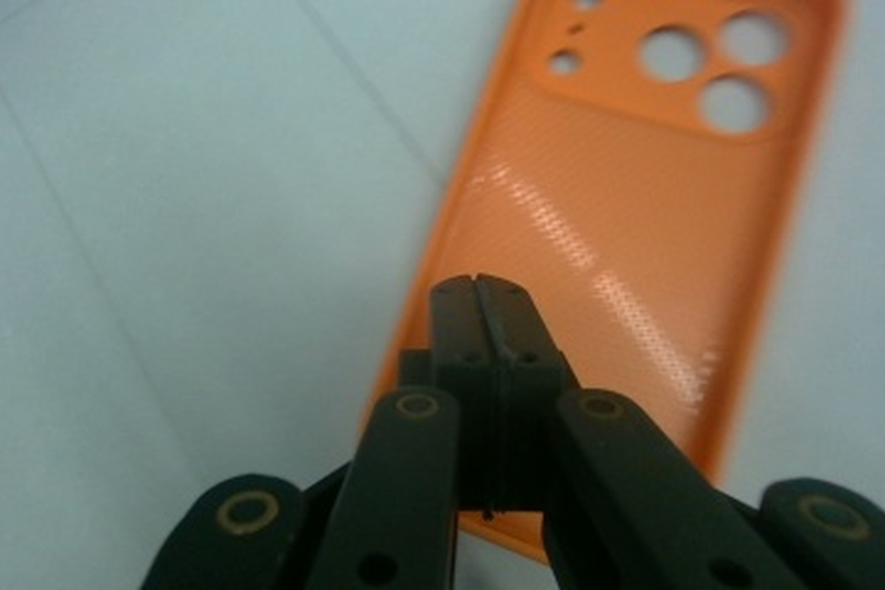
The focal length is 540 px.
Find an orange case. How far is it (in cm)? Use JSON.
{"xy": [618, 205], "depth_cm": 13.3}
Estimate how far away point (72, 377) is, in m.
0.142
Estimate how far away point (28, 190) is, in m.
0.156
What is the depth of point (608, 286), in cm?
13.0
